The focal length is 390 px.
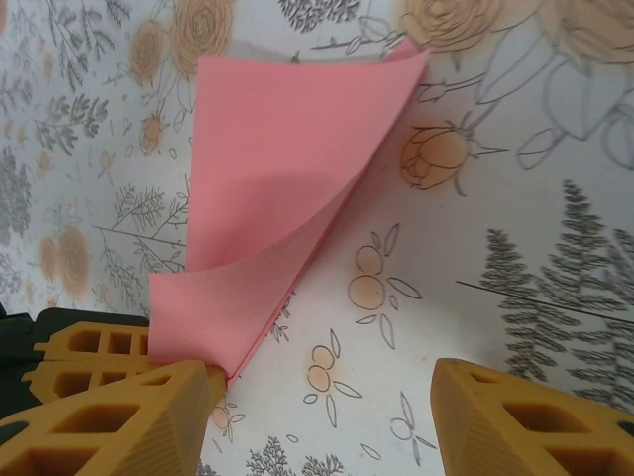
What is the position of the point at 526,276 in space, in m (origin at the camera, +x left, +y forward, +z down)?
(-0.050, 0.094, 0.009)

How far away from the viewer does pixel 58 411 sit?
2.68 inches

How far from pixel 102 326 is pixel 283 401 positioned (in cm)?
7.7

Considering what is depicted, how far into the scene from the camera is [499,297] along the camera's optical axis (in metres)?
0.098

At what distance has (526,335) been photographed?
94 mm

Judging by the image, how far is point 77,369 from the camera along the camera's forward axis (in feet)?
0.432

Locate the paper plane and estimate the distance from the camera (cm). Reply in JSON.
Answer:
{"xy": [267, 218], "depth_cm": 14.1}

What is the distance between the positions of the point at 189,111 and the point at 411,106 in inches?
4.03

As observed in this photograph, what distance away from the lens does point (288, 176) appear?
0.134 m

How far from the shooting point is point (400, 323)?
11.4cm

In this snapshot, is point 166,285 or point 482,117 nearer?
point 482,117

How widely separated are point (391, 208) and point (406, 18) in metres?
0.053

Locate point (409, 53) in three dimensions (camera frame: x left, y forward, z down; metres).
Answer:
(-0.025, 0.108, -0.051)

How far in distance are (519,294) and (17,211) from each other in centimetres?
36.0

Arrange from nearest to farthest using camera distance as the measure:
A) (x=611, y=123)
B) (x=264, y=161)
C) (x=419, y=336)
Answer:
(x=611, y=123) < (x=419, y=336) < (x=264, y=161)

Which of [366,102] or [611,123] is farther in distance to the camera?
[366,102]

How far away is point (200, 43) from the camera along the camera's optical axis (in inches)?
6.33

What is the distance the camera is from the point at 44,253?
0.912 ft
